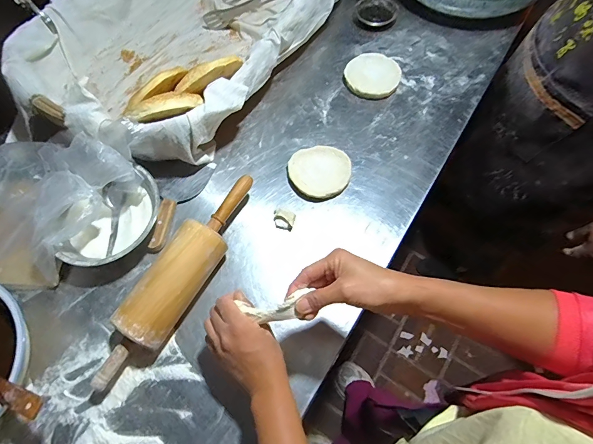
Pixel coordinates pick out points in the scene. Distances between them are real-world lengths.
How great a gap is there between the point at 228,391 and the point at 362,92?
582mm

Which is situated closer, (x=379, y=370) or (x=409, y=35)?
(x=409, y=35)

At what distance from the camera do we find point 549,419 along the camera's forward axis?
252mm

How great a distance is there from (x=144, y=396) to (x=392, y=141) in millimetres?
595

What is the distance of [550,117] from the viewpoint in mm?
703

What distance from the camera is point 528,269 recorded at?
1091 millimetres

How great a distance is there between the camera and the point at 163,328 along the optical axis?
18.52 inches

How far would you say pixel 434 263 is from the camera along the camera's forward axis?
1289mm

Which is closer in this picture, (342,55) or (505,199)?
(342,55)

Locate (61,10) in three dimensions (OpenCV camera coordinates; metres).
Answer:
(-0.480, -0.431, 0.667)

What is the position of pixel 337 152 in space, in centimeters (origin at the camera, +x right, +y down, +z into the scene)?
(7.1, -12.5, 63.6)

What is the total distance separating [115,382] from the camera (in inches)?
19.16

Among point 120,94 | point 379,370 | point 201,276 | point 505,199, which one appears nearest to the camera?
point 201,276

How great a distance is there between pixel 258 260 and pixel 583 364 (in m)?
0.404

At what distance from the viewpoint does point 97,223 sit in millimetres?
568

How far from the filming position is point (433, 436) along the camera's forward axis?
335 millimetres

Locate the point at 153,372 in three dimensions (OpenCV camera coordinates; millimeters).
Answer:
(-214, 224, 499)

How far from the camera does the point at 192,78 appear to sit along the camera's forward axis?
56.6 centimetres

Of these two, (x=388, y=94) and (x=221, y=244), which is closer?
(x=221, y=244)

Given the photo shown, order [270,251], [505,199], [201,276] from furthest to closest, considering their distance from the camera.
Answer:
[505,199] → [270,251] → [201,276]

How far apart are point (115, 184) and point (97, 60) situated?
0.341m

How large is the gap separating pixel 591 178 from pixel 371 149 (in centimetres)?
44.8

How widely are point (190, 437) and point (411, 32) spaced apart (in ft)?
2.788
